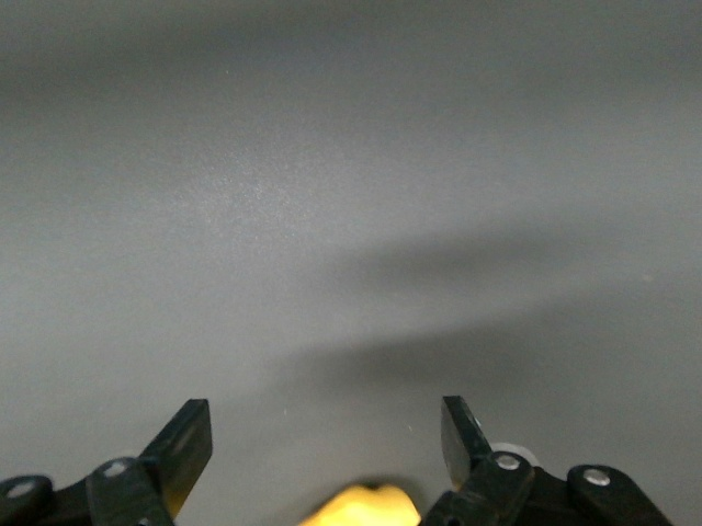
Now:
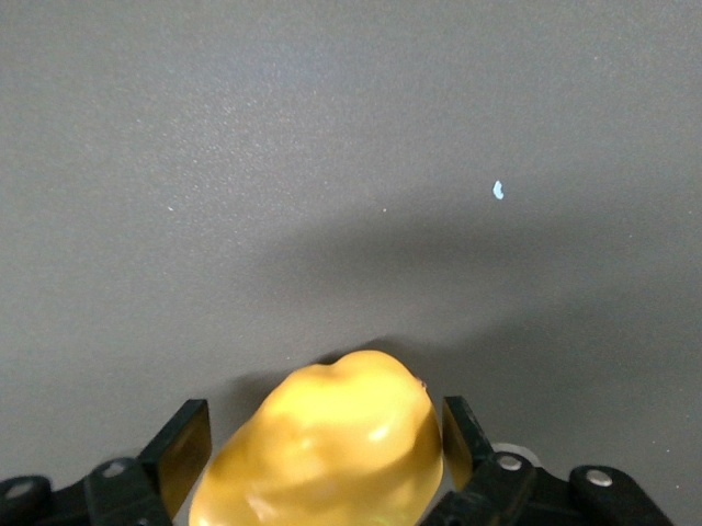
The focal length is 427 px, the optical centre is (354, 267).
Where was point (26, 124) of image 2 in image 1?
[210, 357]
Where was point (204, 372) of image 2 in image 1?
[290, 506]
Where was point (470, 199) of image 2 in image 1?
hidden
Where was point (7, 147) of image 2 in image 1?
[196, 367]
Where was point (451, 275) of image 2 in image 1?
[443, 470]
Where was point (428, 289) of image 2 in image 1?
[429, 476]
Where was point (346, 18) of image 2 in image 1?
[400, 326]
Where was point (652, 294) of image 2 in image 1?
hidden
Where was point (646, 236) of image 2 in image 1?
[560, 462]
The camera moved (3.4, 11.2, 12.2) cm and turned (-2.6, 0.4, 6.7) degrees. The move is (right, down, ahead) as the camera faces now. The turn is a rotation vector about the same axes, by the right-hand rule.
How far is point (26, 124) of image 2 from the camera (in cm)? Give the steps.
Match in image 1: (210, 357)
Lens distortion: small
Corrected for the turn = (210, 357) rotated by (2.6, -0.4, -6.7) degrees = (218, 353)
Disparity in y = 353 - 124 = 229 px
Pixels from centre = 353 - 267 = 86 px
Depth = (focal length * move down - pixels from centre * move ahead) / disparity = (427 * 11.2 - 86 * 12.2) / 229 = (4782.4 - 1049.2) / 229 = 3733.2 / 229 = 16.3 cm
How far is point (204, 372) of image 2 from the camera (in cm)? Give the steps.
Match in image 1: (290, 506)
Lens distortion: small
Corrected for the turn = (290, 506) rotated by (2.6, -0.4, -6.7) degrees = (315, 487)
Disparity in y = 487 - 372 = 115 px
Pixels from centre = 487 - 267 = 220 px
Depth = (focal length * move down - pixels from centre * move ahead) / disparity = (427 * 11.2 - 220 * 12.2) / 115 = (4782.4 - 2684) / 115 = 2098.4 / 115 = 18.2 cm
